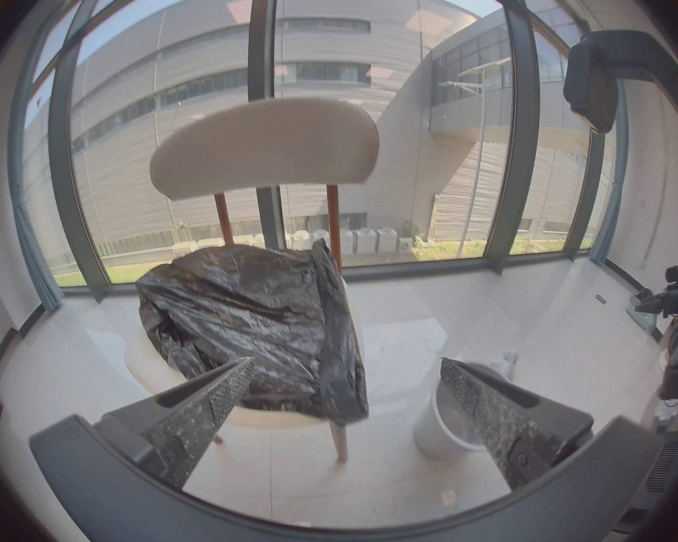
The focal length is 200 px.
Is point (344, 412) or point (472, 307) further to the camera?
point (472, 307)

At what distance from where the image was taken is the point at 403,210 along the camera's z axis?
3.408ft

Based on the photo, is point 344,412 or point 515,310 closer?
point 344,412

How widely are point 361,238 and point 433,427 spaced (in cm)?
92.2

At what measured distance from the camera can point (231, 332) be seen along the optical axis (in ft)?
0.695

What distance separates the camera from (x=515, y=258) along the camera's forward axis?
1294mm

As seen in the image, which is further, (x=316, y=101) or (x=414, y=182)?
(x=414, y=182)

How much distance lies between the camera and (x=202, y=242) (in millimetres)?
914

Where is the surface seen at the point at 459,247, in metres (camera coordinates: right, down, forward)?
(0.835, -0.162, 1.227)

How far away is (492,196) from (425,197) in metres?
0.561

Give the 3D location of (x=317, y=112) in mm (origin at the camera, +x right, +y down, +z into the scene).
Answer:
(-36, -259, 267)

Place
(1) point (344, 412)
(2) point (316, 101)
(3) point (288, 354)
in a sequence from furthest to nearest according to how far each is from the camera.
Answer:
(2) point (316, 101) > (3) point (288, 354) > (1) point (344, 412)

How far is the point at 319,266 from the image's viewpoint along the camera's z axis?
1.290ft

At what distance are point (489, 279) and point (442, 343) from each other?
0.752 m

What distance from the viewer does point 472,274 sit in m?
1.198

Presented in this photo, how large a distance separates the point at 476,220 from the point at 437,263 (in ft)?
1.340

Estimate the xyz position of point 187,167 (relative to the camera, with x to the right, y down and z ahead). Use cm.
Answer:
(-29.6, -19.9, 29.8)

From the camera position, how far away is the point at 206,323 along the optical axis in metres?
0.211

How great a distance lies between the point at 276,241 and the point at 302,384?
76.1 cm

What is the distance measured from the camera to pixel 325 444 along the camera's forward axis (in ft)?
1.486

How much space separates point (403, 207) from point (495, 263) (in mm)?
853

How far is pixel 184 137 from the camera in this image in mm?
263

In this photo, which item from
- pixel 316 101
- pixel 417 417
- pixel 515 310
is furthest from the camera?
pixel 515 310
